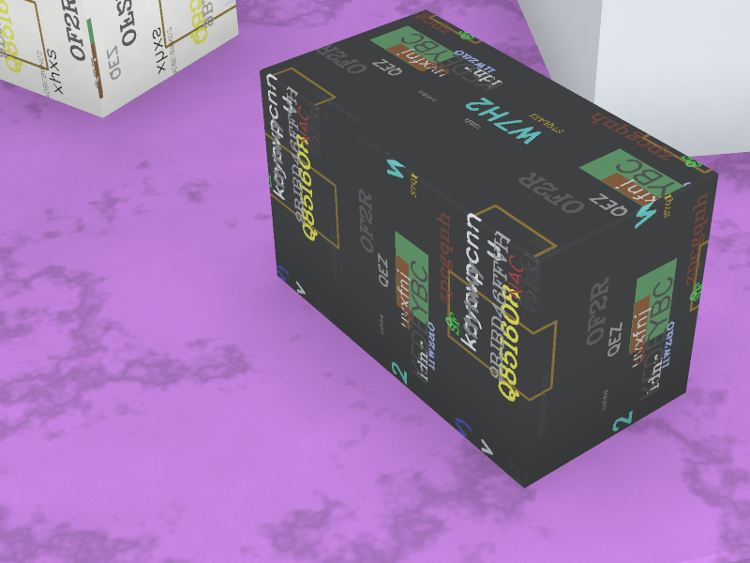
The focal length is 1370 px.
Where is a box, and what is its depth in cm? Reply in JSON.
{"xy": [487, 236], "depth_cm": 34.4}
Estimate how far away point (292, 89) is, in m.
0.400
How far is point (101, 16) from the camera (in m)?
0.524
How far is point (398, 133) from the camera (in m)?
0.379
